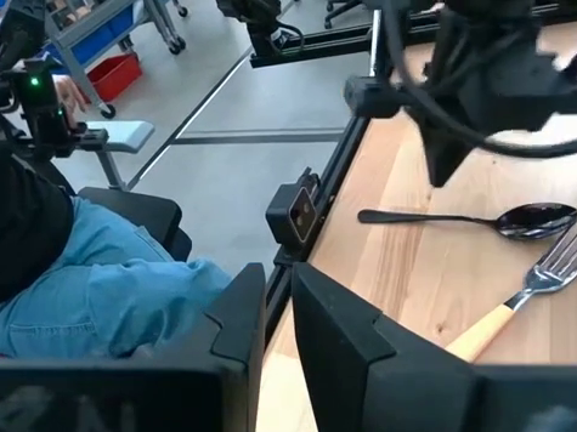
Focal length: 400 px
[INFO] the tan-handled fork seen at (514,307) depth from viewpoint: 281 millimetres
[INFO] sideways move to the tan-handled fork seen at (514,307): right by 186 millimetres
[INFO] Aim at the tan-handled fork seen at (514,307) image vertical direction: down
